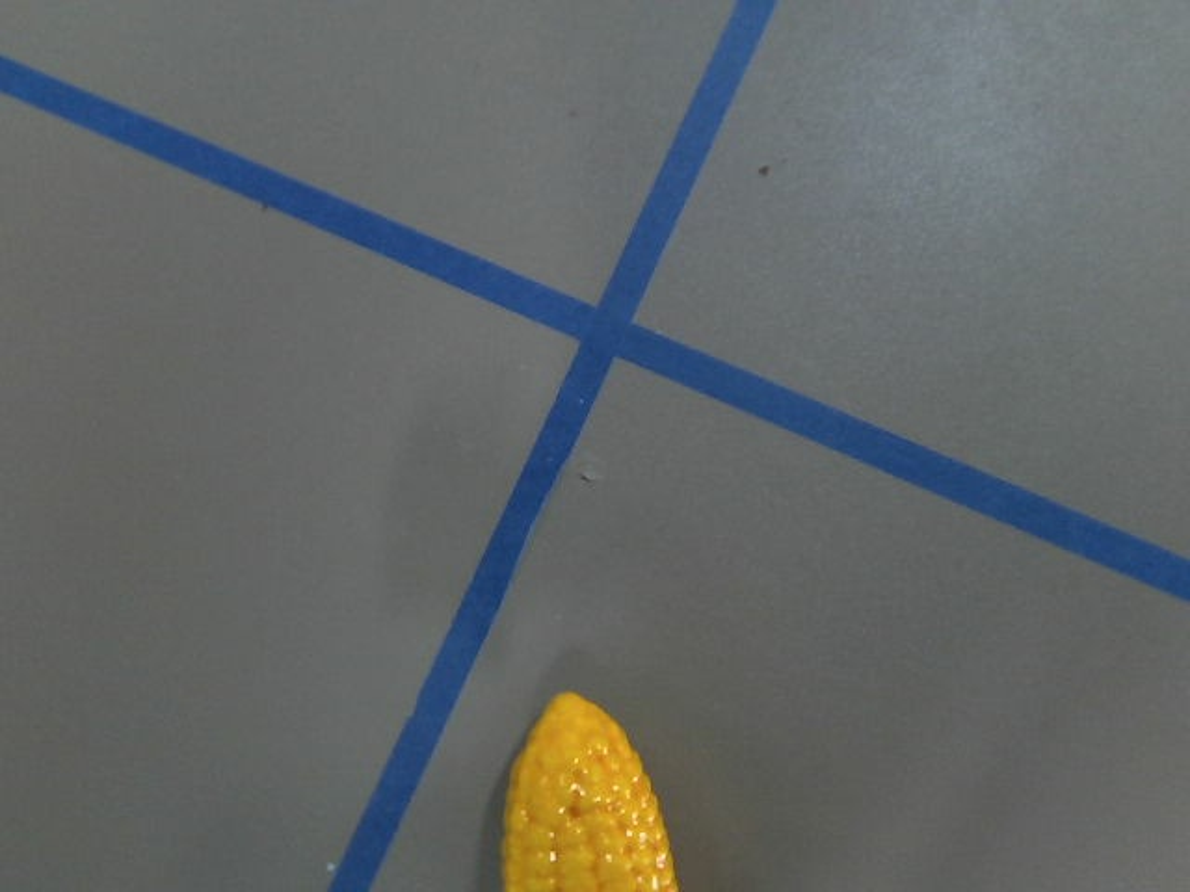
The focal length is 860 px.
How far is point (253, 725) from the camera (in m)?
0.231
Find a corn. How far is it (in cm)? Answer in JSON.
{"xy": [584, 831], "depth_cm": 18.8}
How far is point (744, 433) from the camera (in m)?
0.226
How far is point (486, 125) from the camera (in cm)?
23.6
